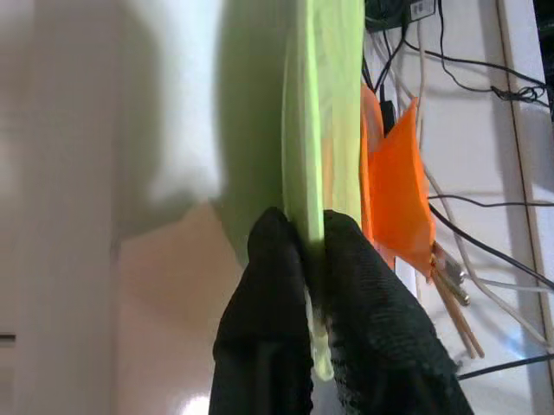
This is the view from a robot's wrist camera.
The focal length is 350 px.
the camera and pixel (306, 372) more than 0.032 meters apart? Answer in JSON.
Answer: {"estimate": true}
